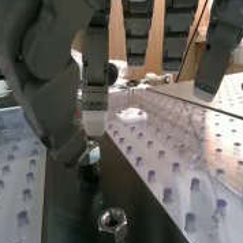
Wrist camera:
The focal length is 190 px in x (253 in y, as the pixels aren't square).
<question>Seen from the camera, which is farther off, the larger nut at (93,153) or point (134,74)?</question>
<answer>point (134,74)</answer>
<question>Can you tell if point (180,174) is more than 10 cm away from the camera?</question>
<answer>yep</answer>
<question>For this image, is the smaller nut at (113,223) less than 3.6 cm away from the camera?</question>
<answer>nope</answer>
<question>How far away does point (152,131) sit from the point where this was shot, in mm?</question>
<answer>about 237 mm</answer>
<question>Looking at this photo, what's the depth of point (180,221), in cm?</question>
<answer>about 10.9 cm</answer>
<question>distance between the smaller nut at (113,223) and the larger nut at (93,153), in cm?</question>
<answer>about 6.0 cm</answer>
